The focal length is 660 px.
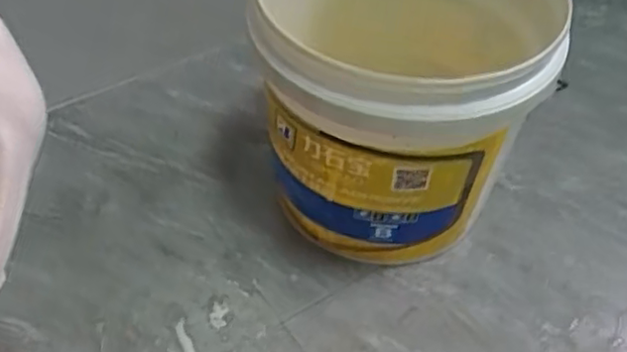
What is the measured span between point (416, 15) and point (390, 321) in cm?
32.2

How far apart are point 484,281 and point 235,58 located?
429 mm

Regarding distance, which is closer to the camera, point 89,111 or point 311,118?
point 311,118

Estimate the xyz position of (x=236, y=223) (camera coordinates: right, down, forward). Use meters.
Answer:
(-0.079, 0.049, 0.674)

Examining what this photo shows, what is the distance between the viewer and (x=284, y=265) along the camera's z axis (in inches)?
25.19

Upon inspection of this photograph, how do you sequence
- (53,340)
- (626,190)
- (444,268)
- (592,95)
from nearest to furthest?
(53,340), (444,268), (626,190), (592,95)

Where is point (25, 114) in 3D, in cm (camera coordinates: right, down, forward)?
(-12.7, -2.7, 29.1)

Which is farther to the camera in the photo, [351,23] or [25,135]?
[351,23]

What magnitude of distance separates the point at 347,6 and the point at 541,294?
1.187 feet

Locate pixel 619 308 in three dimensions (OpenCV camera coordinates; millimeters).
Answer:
(289, 126, 622)

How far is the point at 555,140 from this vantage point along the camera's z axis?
2.544ft

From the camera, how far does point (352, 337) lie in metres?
0.594

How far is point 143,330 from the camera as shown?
0.593 m

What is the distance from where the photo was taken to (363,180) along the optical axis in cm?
55.8

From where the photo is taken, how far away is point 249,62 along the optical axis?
2.821 ft

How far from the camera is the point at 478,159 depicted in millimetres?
545

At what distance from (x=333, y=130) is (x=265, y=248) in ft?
0.611

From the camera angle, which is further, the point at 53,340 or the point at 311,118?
the point at 53,340

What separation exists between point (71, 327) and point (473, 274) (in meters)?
0.385

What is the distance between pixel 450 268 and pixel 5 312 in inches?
16.72

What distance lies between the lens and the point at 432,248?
0.633 m

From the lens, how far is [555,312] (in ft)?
2.054

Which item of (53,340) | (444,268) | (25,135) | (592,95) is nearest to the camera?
(25,135)
